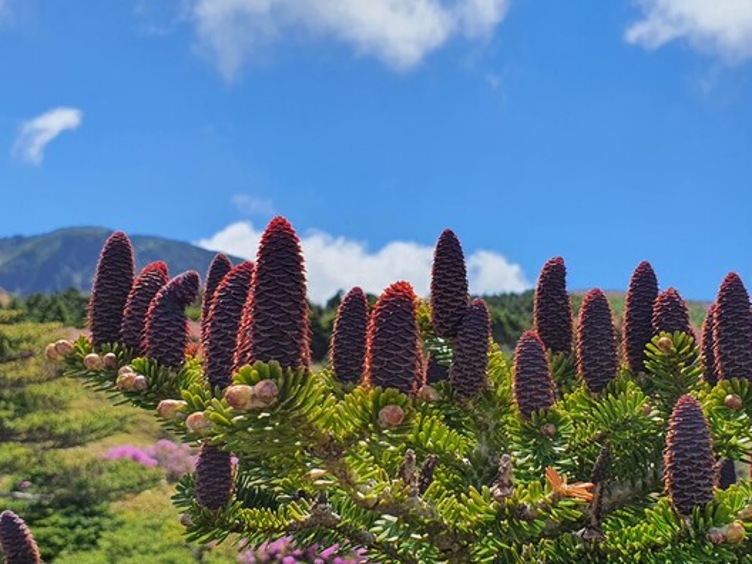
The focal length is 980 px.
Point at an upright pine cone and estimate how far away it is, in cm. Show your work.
Position in the image: (277, 304)
Opposite edges: (274, 361), (281, 215)
Span in pixels = sqrt((281 - 274)**2 + (361 - 215)**2) = 146 px
Actual span ~ 5.7 cm
Distance = focal length * actual span / span in pixels = 980 * 5.7 / 146 = 38.3 cm
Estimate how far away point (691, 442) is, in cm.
39.9
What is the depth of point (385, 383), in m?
0.39
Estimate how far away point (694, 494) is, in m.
0.40
